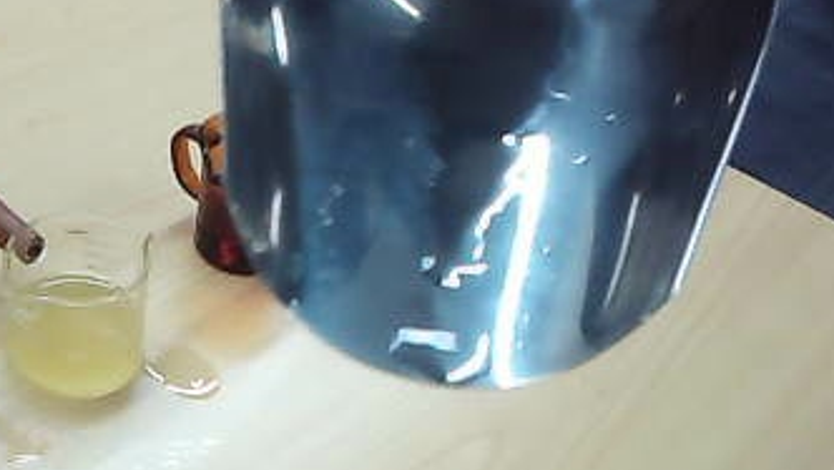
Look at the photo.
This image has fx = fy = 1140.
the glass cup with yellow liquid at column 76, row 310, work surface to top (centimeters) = 4.2
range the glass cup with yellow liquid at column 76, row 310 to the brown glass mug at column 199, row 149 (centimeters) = 13.4
